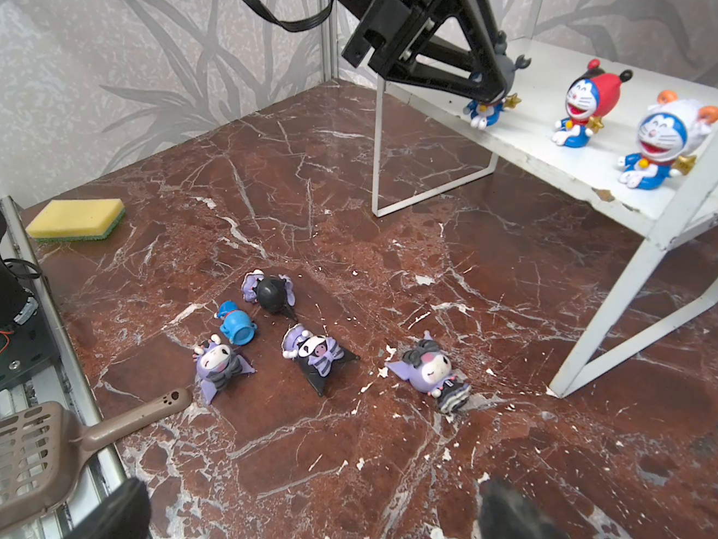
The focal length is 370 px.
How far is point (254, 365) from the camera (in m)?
0.36
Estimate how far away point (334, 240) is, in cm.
48.0
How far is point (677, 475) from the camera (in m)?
0.27
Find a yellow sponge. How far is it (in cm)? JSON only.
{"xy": [70, 219], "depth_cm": 52.9}
